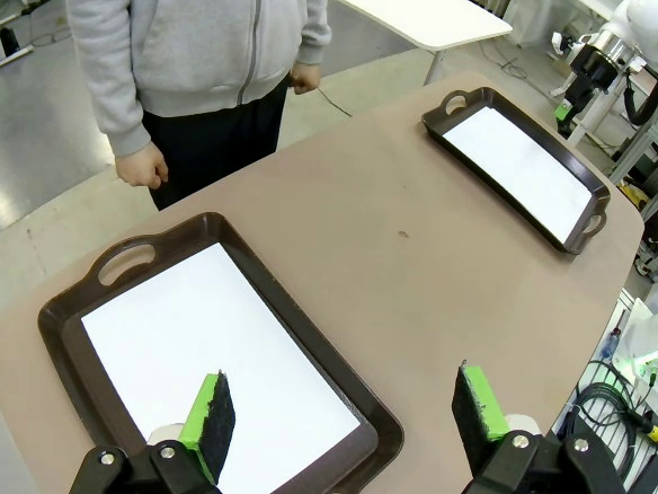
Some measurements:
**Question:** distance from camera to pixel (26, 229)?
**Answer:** 143.2 centimeters

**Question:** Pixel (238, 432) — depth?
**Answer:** 40.8 centimeters

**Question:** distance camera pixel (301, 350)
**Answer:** 47.4 centimeters

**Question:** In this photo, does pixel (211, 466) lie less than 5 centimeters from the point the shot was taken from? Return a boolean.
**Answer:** false

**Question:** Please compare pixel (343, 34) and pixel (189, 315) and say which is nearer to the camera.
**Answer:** pixel (189, 315)

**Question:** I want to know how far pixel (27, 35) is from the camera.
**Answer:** 229.3 centimeters

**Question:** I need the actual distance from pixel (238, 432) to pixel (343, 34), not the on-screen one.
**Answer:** 286.9 centimeters

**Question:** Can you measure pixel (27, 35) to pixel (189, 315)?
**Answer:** 341.5 centimeters

